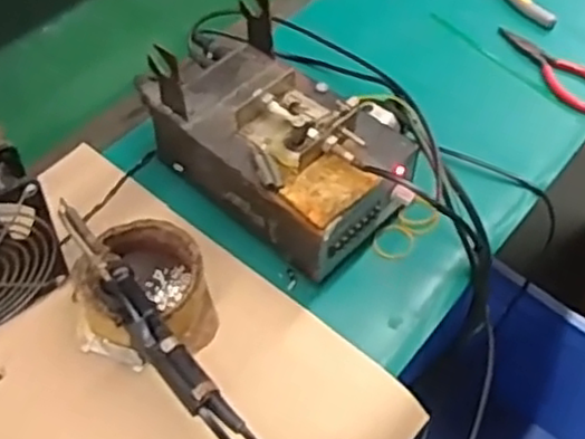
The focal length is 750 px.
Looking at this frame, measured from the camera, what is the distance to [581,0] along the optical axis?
78.9cm

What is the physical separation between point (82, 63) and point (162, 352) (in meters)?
0.365

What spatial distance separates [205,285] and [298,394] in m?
0.104

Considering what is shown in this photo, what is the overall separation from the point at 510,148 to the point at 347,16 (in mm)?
216

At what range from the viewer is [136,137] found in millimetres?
647

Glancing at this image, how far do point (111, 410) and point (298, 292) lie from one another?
0.153 metres

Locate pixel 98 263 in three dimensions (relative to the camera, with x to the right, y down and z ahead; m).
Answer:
(-0.128, 0.027, 0.501)

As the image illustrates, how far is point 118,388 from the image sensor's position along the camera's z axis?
0.517 metres

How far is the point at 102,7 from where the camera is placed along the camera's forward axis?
0.751 meters

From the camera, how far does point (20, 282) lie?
1.714 feet

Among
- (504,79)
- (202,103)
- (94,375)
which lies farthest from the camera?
(504,79)

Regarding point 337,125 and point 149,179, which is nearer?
point 337,125

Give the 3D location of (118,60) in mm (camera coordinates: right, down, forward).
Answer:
(-174, -159, 734)

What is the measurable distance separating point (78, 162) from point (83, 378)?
0.185m

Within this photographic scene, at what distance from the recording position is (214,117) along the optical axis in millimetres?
571

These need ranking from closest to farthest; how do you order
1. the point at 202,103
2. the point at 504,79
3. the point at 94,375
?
the point at 94,375 < the point at 202,103 < the point at 504,79

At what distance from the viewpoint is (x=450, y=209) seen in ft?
1.836

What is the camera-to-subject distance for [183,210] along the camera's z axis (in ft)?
1.992

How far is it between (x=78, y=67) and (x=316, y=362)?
381mm

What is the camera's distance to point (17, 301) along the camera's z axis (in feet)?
1.743

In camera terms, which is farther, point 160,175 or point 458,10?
point 458,10

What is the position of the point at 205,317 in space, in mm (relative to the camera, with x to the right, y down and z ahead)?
(-62, 67, 547)
